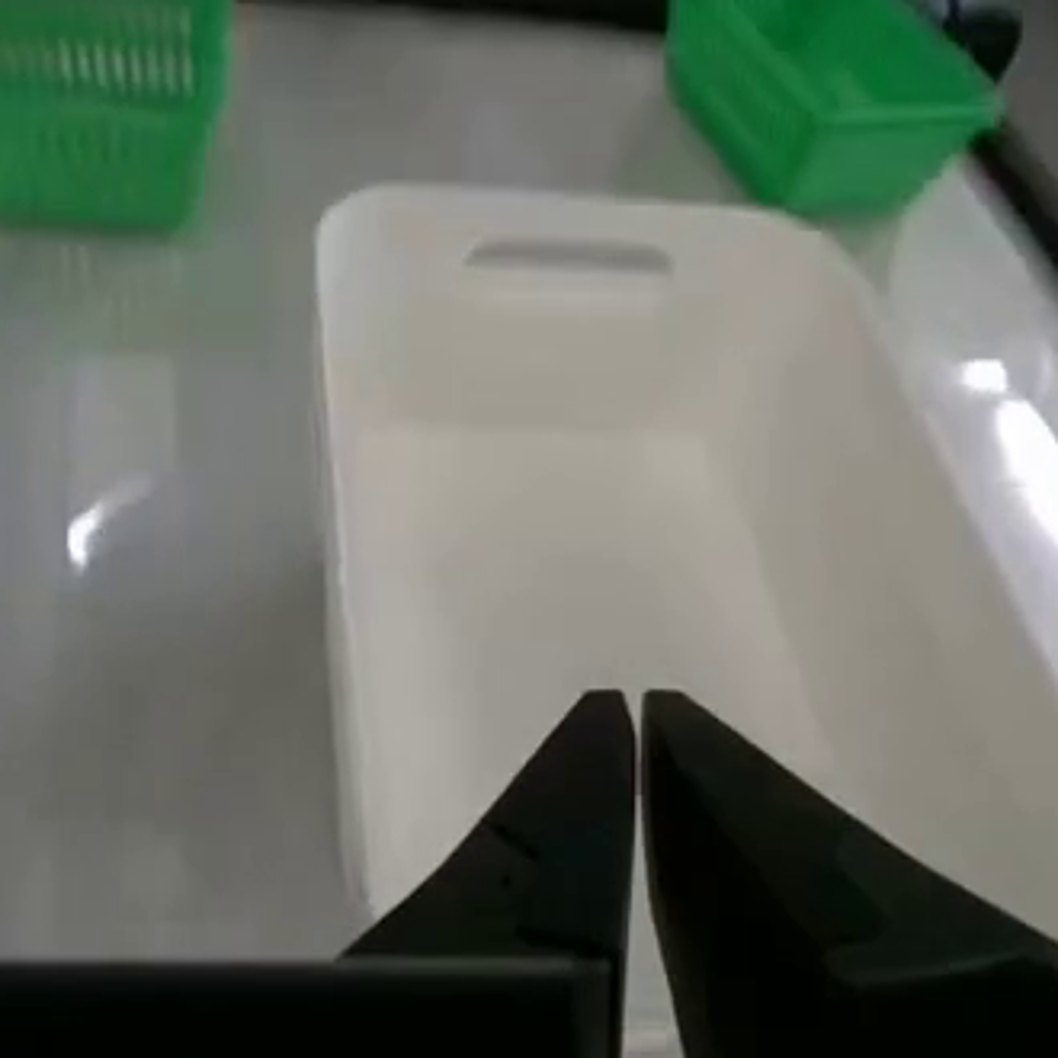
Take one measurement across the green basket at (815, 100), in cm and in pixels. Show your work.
Physical size: about 15.3 cm
Edges: (681, 105), (995, 105)
Size in the image = 995 - 681 = 314 px
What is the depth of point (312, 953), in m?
0.267
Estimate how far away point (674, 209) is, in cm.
27.8
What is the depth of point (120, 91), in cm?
44.9
